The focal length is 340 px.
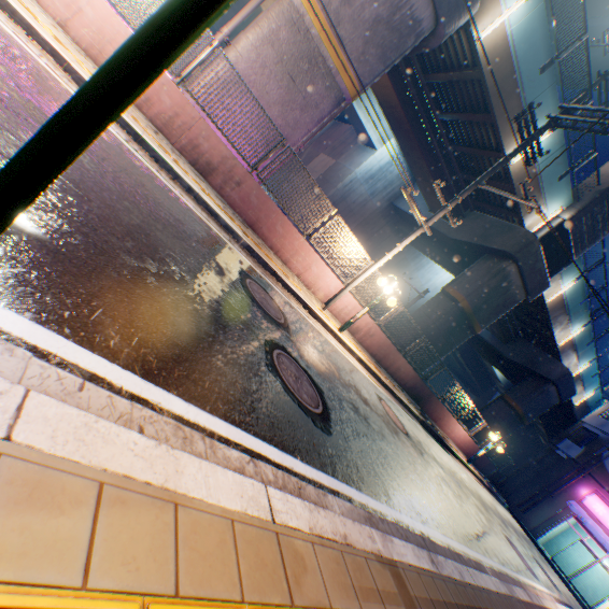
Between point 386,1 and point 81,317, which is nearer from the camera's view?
point 81,317

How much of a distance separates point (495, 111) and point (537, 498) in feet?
86.7

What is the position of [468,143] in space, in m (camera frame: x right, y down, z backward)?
(7.51, -7.38, -15.68)

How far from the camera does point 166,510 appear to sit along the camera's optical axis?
4.60 ft

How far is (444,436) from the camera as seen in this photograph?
19152mm

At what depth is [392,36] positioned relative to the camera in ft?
31.6

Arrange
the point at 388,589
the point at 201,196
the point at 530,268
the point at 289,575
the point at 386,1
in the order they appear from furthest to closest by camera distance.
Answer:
the point at 530,268
the point at 386,1
the point at 201,196
the point at 388,589
the point at 289,575

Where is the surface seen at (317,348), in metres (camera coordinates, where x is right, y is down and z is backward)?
(0.29, 0.94, -7.47)

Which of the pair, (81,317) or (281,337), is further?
(281,337)

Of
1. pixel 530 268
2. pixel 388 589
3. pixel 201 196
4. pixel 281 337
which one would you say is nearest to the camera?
pixel 388 589

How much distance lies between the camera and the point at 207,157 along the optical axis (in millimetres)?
8422

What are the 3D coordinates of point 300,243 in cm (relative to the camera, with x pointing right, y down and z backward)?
(-12, -187, -1052)

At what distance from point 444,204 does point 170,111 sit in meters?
8.10

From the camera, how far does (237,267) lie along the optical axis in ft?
20.7

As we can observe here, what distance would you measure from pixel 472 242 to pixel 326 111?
439 inches

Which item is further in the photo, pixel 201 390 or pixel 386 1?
pixel 386 1

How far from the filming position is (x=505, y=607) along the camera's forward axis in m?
4.85

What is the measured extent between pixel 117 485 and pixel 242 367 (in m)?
2.22

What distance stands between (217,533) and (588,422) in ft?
117

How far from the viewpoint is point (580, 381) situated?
2743cm

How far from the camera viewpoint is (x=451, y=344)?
18459 mm

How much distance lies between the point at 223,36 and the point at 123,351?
9.91 meters

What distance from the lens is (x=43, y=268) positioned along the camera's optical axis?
81.5 inches
